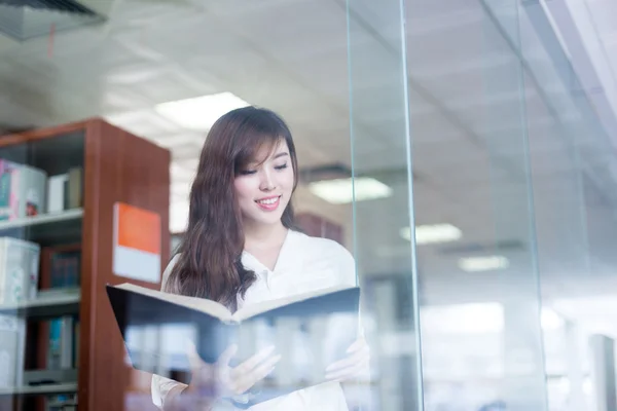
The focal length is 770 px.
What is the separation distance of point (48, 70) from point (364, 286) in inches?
64.5

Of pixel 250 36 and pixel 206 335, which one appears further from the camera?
pixel 250 36

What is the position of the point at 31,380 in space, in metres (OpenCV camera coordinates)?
(-0.95, 0.60, 2.62)

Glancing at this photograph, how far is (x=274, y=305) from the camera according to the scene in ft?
5.40

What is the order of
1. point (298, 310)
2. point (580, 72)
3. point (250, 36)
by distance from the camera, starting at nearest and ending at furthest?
1. point (298, 310)
2. point (580, 72)
3. point (250, 36)

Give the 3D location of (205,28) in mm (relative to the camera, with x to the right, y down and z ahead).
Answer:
(-334, -574, 2477)

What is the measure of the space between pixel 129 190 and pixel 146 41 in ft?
1.70

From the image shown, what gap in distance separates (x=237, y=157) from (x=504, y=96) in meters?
0.74

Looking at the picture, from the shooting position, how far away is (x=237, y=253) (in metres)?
1.90

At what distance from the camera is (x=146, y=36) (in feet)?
8.57

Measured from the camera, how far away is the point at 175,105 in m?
2.36

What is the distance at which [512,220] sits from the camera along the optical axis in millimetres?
1962

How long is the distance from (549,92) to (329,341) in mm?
879

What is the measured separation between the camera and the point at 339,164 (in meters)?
2.01

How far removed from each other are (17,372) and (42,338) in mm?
168

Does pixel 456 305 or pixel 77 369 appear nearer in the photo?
pixel 456 305

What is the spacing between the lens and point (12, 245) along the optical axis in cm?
270

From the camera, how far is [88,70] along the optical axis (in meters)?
2.72

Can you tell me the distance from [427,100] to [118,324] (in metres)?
0.99

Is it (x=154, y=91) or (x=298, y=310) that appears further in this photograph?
(x=154, y=91)

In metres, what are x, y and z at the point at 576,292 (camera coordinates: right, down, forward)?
(0.65, 0.21, 1.85)

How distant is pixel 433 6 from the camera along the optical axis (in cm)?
212

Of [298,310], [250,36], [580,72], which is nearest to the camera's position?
[298,310]
